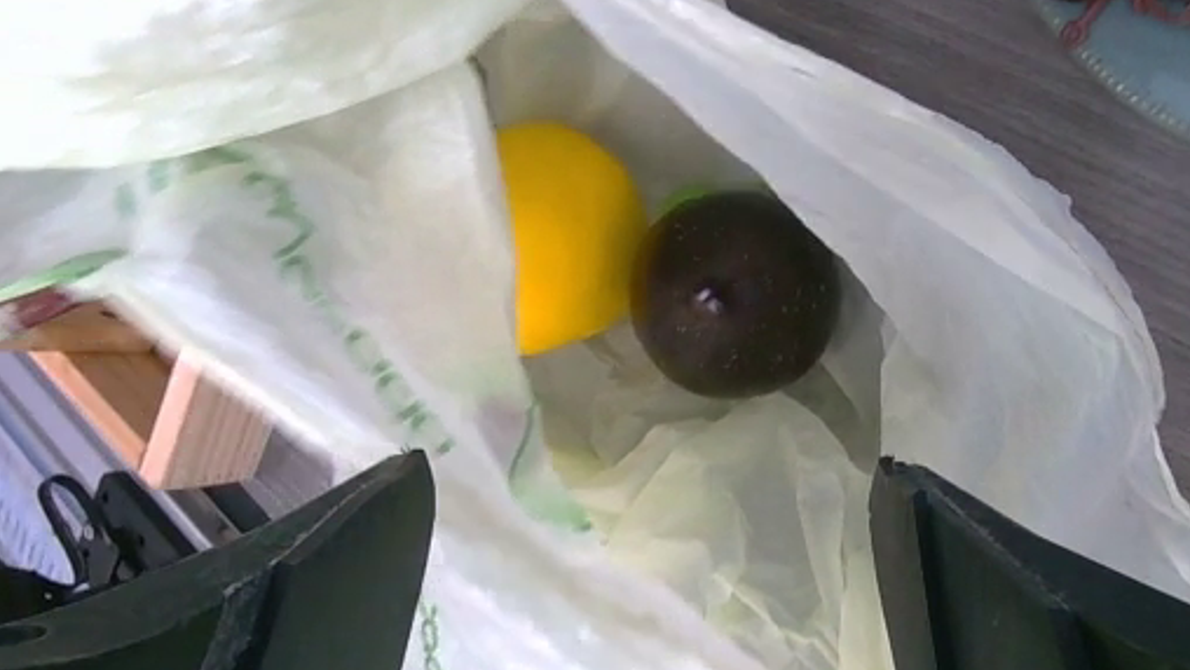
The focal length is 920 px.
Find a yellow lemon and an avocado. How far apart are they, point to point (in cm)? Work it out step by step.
Yellow lemon: pixel (579, 226), depth: about 28.2 cm
Avocado: pixel (736, 289), depth: about 26.3 cm
Difference across the image: about 5.1 cm
Depth difference = 28.2 - 26.3 = 1.9 cm
Straight-line distance = sqrt(difference across the image^2 + depth difference^2) = sqrt(5.1^2 + 1.9^2) = 5.4 cm
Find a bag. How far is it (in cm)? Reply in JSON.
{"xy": [230, 48], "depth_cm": 15.3}
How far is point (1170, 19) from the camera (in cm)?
23.3
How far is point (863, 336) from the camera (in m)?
0.301
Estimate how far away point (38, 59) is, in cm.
14.6
